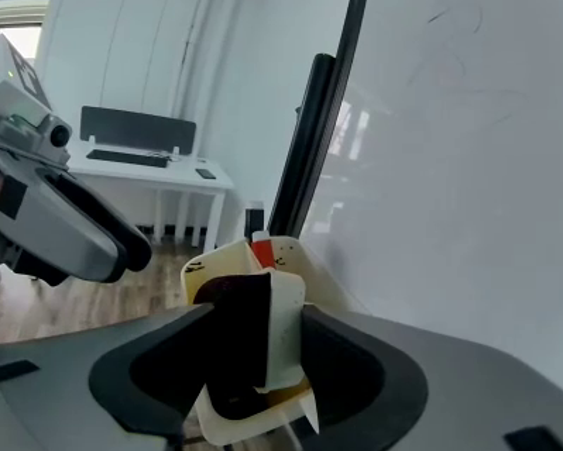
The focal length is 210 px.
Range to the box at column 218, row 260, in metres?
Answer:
0.164 metres.
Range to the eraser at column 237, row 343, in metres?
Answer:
0.098 metres.
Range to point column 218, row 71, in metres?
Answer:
1.227 metres.
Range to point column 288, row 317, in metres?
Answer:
0.097 metres.
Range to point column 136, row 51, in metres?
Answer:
0.942 metres.
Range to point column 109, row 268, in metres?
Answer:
0.088 metres.
